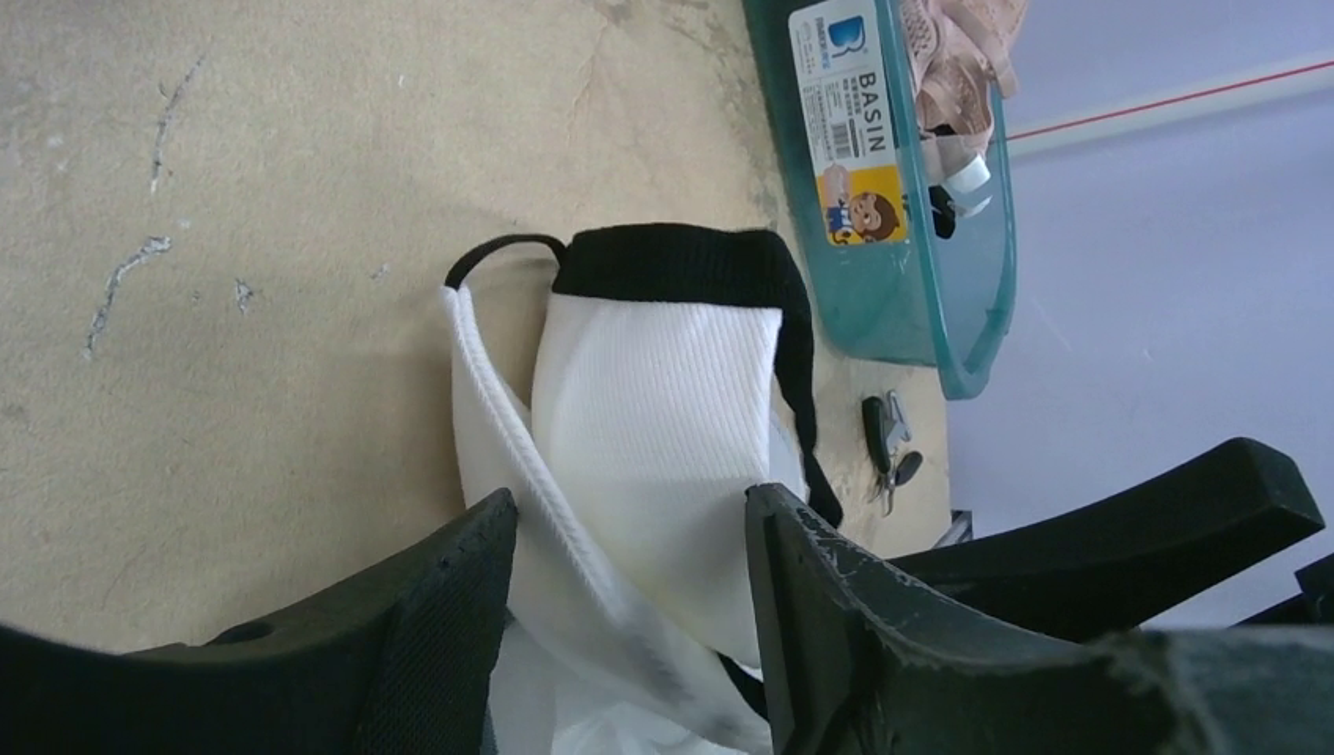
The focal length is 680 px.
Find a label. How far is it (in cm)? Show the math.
Location: (836, 106)
Endpoints: (806, 129), (889, 116)
Apparent size = sqrt((889 - 806)^2 + (129 - 116)^2) = 84 px
Real size ≈ 4.4 cm
Depth = focal length * real size / apparent size = 680 * 4.4 / 84 = 35.6 cm
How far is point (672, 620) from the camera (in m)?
0.165
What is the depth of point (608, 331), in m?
0.170
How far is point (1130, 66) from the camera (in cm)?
58.3
